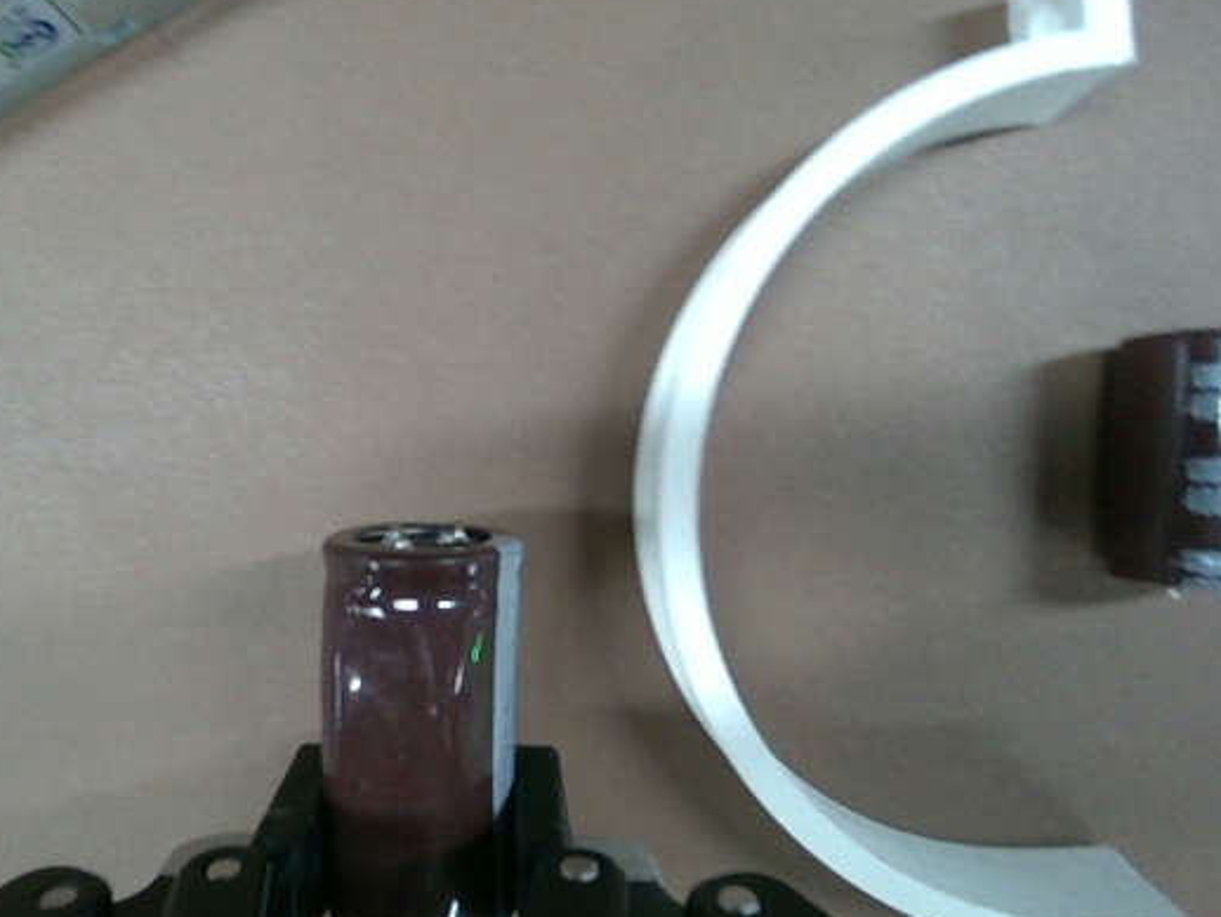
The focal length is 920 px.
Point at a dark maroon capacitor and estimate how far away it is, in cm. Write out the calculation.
Location: (413, 739)
Endpoints: (321, 739), (514, 744)
Size in pixels = √((514 − 321)² + (744 − 739)²) = 193 px
Real size ≈ 2.9 cm
Depth = focal length × real size ÷ size in pixels = 920 × 2.9 ÷ 193 = 13.8 cm
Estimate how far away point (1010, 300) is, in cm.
18.3
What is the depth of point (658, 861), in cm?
18.9
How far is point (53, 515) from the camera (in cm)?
18.7
